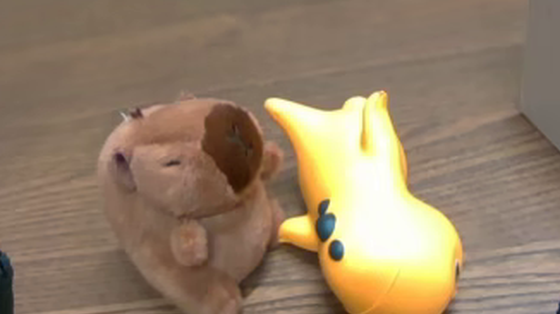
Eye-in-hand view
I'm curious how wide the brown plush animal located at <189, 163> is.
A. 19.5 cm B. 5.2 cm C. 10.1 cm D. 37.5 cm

C

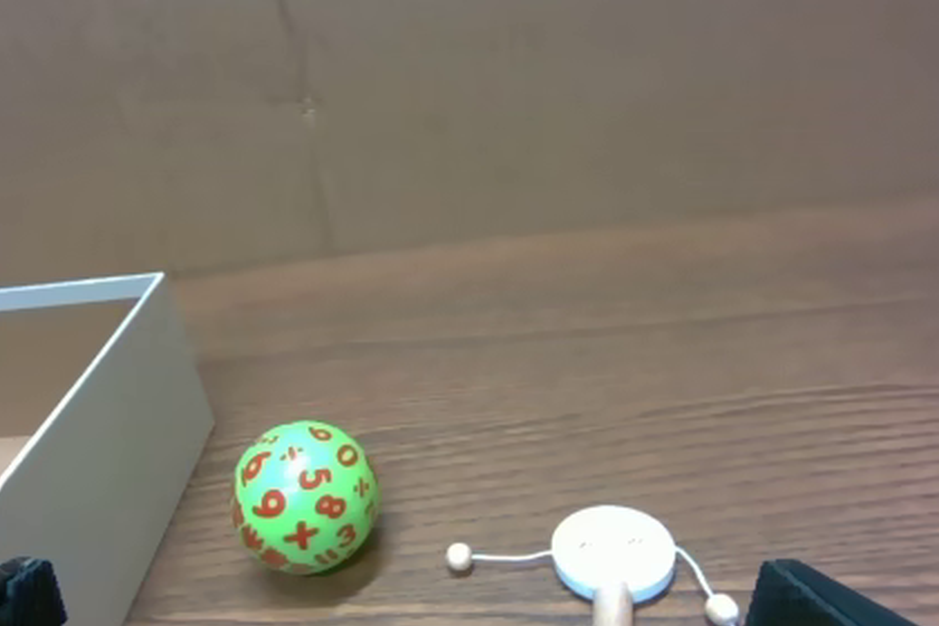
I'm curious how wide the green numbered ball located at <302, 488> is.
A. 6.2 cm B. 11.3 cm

A

